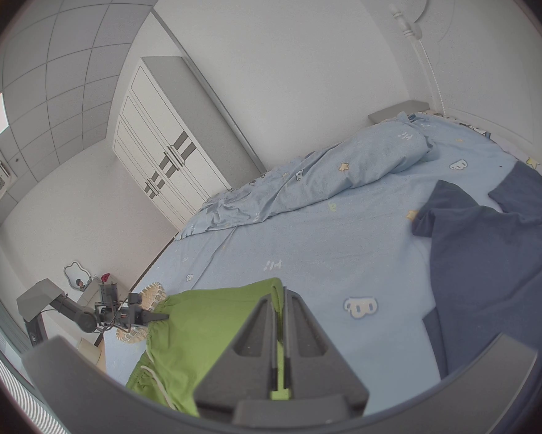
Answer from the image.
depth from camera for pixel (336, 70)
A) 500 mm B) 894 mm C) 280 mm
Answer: B) 894 mm
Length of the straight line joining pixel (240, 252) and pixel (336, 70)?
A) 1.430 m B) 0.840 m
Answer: A) 1.430 m
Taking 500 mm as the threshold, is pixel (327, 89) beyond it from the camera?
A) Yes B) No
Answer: A) Yes
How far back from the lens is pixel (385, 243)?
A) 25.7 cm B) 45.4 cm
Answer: A) 25.7 cm
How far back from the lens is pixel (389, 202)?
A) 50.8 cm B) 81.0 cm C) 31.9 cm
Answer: C) 31.9 cm
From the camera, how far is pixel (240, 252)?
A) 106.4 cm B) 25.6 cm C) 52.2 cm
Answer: C) 52.2 cm
